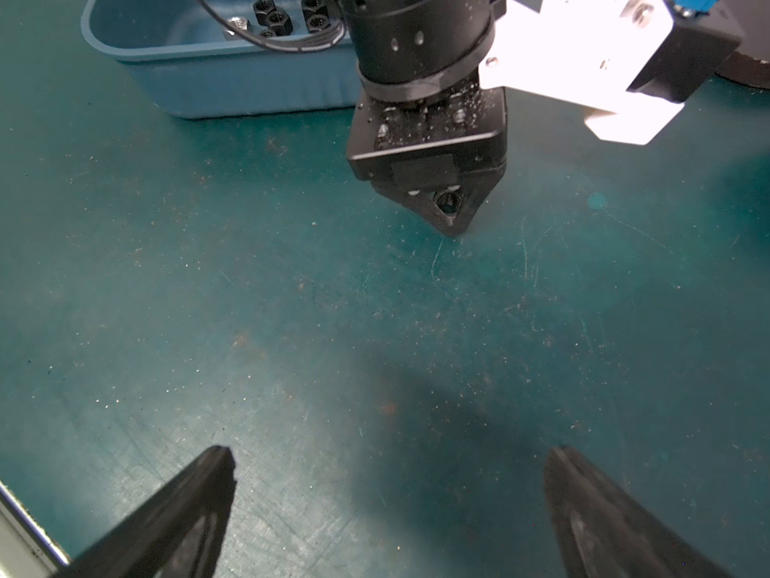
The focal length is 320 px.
Suppose a toy car drives from the blue-grey storage box near [204, 75] straight to the photo's left side. Does it have to cross the middle of the photo?
no
After giving the photo a quarter turn to the right, is the gripper below or above the tiny black hexagonal metal nut near [313, 19]?
below
